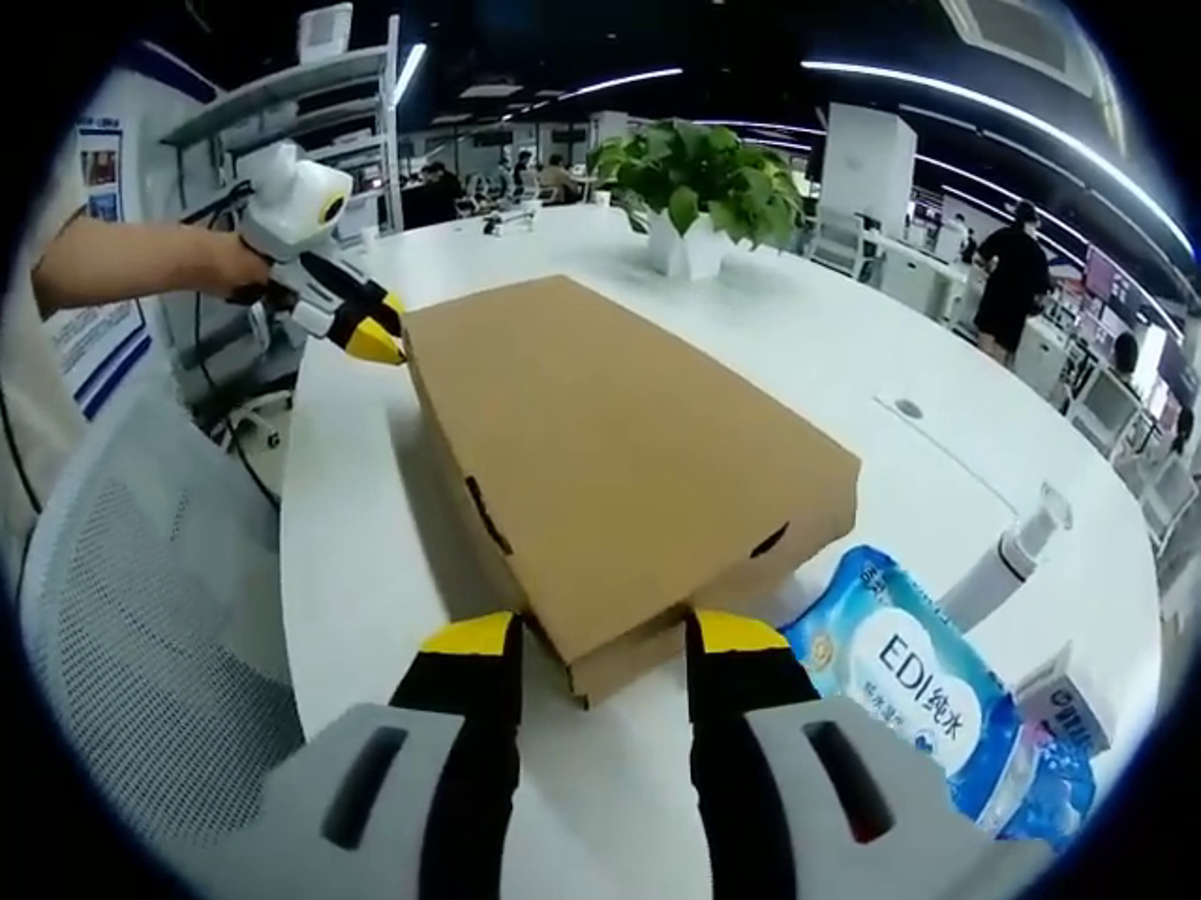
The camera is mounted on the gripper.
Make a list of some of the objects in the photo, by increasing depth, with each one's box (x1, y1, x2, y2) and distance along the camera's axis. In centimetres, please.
green potted plant: [587, 120, 801, 279], 50.9 cm
gray mesh chair: [807, 206, 867, 279], 246.6 cm
white pillar: [589, 111, 631, 148], 489.4 cm

